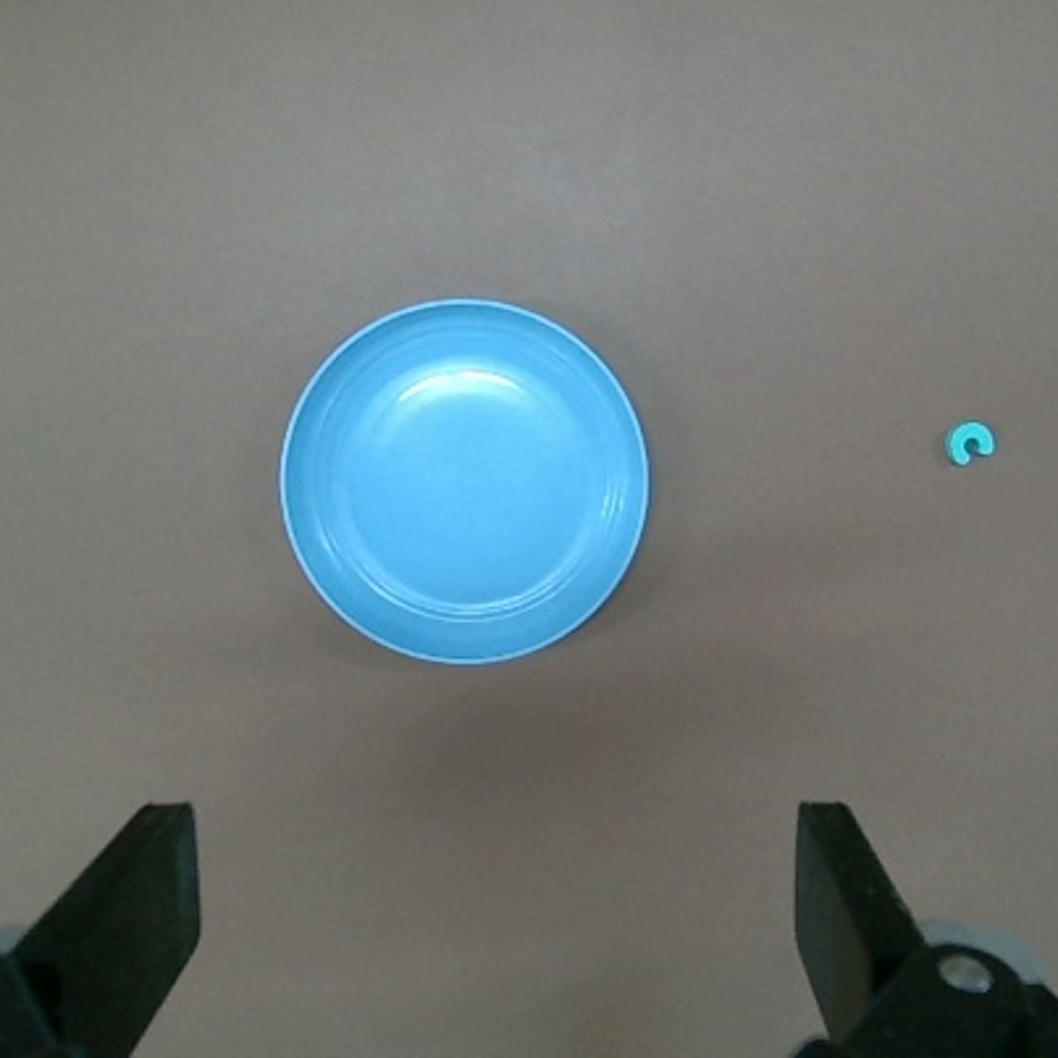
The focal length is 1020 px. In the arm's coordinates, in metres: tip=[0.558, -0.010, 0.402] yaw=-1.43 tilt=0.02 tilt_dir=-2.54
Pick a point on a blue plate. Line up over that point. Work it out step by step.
Blue plate: at (465, 465)
Spot straight below the gripper: (541, 474)
Gap right in the picture ~ -0.042 m
Gap up in the picture ~ 0.006 m
Picture right, in the arm's axes = (cos(yaw), sin(yaw)) = (cos(-1.43), sin(-1.43)) = (0.140, -0.990)
Picture up, in the arm's axes = (-sin(yaw), cos(yaw)) = (0.990, 0.140)
Move = gap right * picture right + gap up * picture up = -0.042 * (0.140, -0.990) + 0.006 * (0.990, 0.140) = (0.000, 0.042) m
Goal = tip + move = (0.558, -0.010) + (0.000, 0.042) = (0.558, 0.032) m
Length of the move = sqrt(0.000**2 + 0.042**2) = 0.042 m
Lined up to begin with (within 0.02 m)? 0.042 >= 0.02, so no
